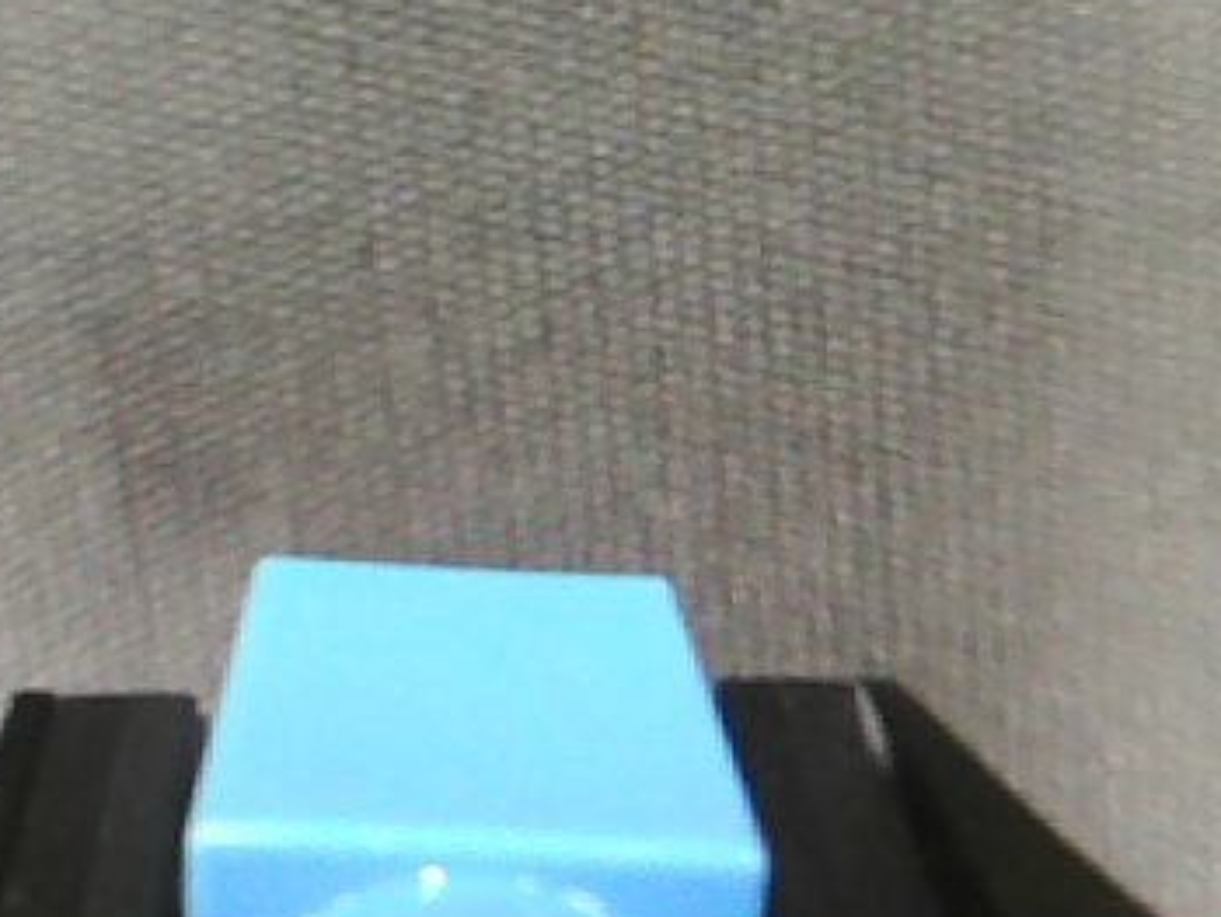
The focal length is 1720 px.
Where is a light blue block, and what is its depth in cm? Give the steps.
Location: (476, 862)
Opposite edges: (186, 901), (762, 901)
Size in pixels = 762 - 186 = 576 px
Real size ≈ 2.8 cm
Distance from the camera = focal length × real size / size in pixels = 1720 × 2.8 / 576 = 8.4 cm
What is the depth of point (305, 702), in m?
0.094
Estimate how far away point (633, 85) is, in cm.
15.2
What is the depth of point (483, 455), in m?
0.161
